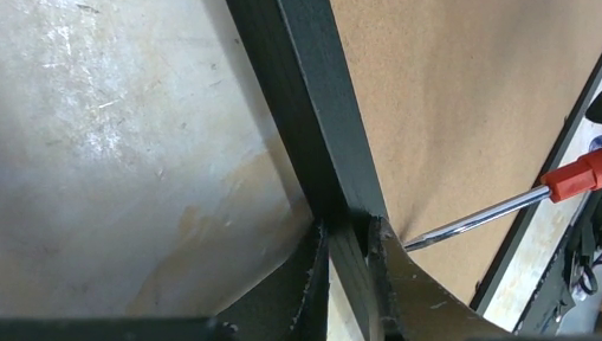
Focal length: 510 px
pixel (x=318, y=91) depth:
12.1 centimeters
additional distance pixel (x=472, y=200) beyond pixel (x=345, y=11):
9.7 centimeters
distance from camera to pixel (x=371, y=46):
14.5 centimeters
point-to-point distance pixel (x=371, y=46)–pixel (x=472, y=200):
11.5 centimeters
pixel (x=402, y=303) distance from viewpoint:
8.4 centimeters
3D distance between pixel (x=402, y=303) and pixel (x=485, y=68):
15.5 centimeters
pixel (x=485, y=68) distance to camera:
21.0 centimeters
